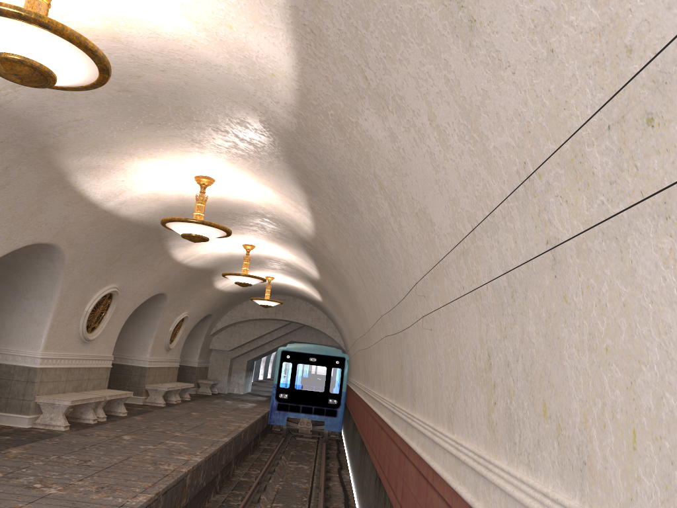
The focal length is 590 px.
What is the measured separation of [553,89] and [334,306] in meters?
14.6

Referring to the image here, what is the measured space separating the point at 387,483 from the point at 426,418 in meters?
2.39

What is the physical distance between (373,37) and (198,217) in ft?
19.8

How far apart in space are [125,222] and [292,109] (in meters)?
5.91

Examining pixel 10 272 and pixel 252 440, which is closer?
pixel 10 272

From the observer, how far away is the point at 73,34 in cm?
341

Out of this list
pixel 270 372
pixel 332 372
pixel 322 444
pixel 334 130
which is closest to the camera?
pixel 334 130

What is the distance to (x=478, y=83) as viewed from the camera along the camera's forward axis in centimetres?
204

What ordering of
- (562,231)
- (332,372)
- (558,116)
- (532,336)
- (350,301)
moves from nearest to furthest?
(558,116)
(562,231)
(532,336)
(350,301)
(332,372)

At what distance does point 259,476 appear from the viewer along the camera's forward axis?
11871 millimetres

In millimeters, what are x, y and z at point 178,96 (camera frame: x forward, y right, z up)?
(5848, -1593, 1573)

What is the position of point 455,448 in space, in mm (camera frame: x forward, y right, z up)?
(3223, 645, -1070)

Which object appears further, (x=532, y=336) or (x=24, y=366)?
(x=24, y=366)

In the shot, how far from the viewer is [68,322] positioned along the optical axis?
34.7 feet

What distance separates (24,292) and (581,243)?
10195 millimetres

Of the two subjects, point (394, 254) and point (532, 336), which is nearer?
point (532, 336)

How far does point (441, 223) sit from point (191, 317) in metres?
16.4

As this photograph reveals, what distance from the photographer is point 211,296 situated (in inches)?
724

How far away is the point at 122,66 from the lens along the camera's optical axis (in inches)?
211

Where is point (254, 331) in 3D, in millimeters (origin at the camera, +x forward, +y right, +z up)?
(23309, -3351, -3088)

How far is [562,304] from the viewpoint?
5.84ft

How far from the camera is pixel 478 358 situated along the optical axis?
9.22 feet

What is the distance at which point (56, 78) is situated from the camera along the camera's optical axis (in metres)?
3.71
